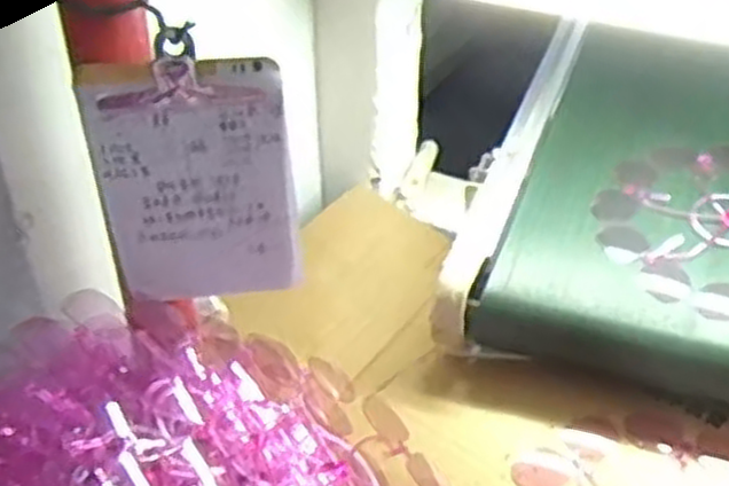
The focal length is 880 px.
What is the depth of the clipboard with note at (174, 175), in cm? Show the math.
Endpoints: (163, 49), (163, 301)
True span ~ 19.5 cm
Span in the image = 301 - 49 = 252 px
Depth = focal length * true span / span in the image = 880 * 19.5 / 252 = 68.1 cm
